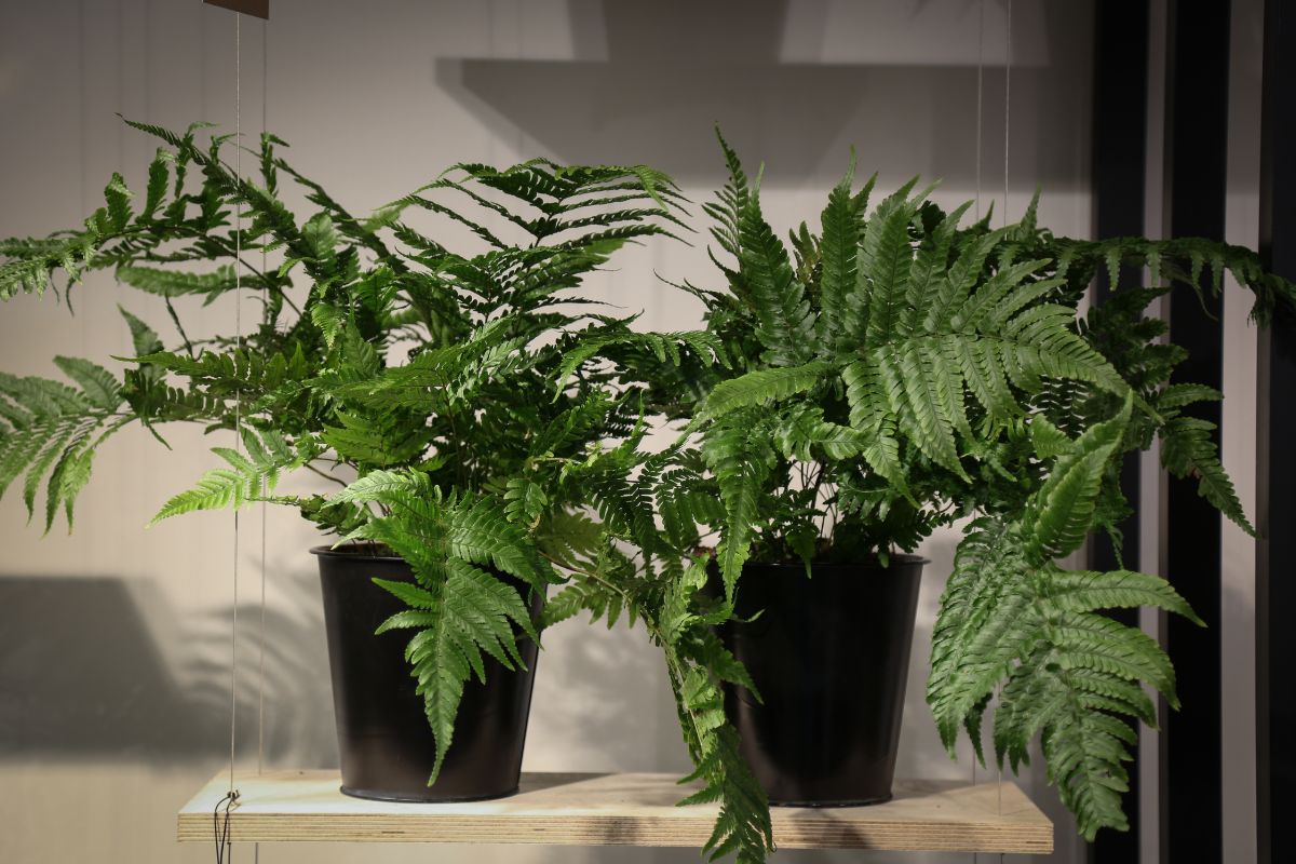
For the log: distance between the wooden shelf located at column 611, row 817 and the drooping frond located at column 1051, row 640 in centimetres?
33.7 cm

Camera-to-wooden shelf located at column 611, row 817 range in centimetres?
116.7 cm

Compared with the spot at column 133, row 94, is the black plastic pot located at column 396, row 707 farther from the camera? (Y/N)
N

Is the camera closer to the pot rim located at column 840, row 563 than to the spot at column 93, row 68? (Y/N)
Y

How much distance separates the camera from the green frond located at column 773, row 291 in centimetres?
112.3 cm

